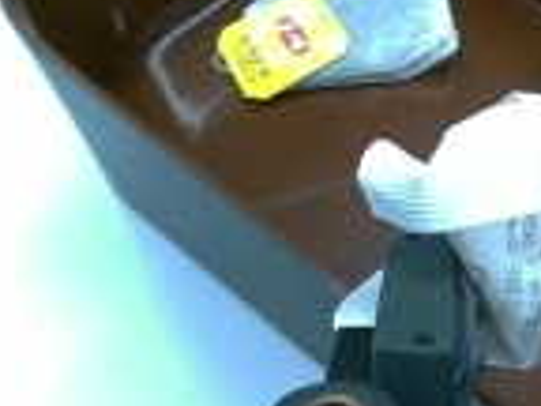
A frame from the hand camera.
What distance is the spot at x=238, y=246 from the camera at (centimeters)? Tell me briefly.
About 16.5cm from the camera.

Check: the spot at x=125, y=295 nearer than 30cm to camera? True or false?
true

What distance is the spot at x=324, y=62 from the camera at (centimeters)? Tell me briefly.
22.6cm.

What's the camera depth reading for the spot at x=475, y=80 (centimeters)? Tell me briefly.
Looks like 22.4cm.

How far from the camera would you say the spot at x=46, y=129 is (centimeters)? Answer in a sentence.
I'd say 24.2cm.

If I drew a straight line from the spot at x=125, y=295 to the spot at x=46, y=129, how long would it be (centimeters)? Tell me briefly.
~5.7cm

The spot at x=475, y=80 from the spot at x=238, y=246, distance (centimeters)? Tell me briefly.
9.6cm

